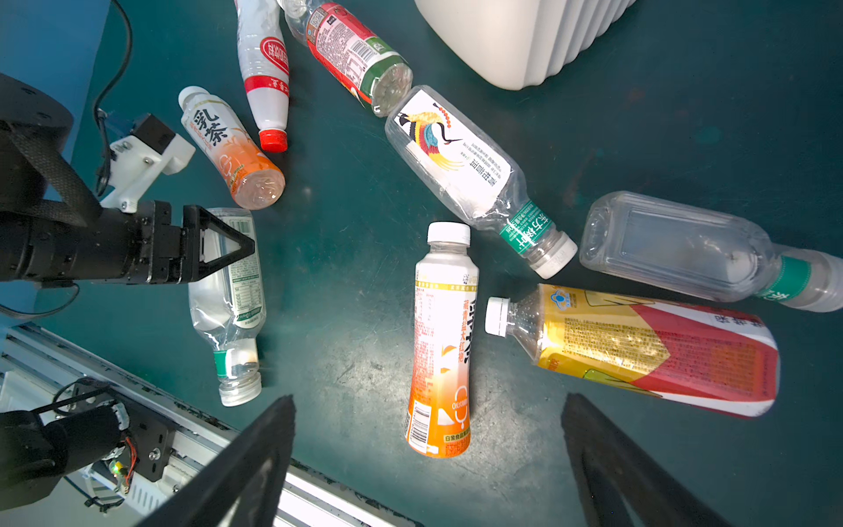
<question>If sunlight bounced off a mirror at the red-capped white bottle seen at (261,52) and landed on the white-capped orange bottle seen at (437,431), which way in the frame would the reflected light travel, left or right?
A) right
B) left</question>
<answer>A</answer>
<question>After swapping the white-capped orange bottle seen at (437,431) with the red-capped white bottle seen at (261,52), is the red-capped white bottle seen at (261,52) on the right or left side of the white-capped orange bottle seen at (437,431), as seen by the camera?
A) left
B) right</question>
<answer>B</answer>
